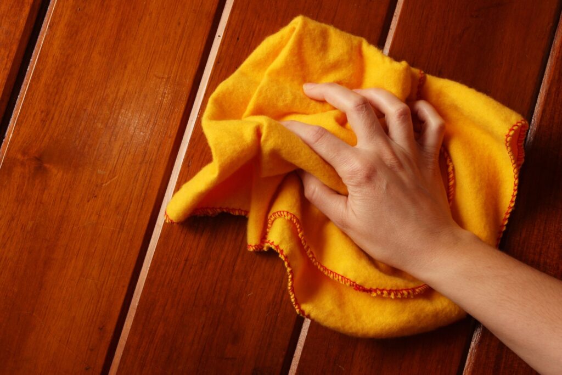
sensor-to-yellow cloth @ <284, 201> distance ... 436mm
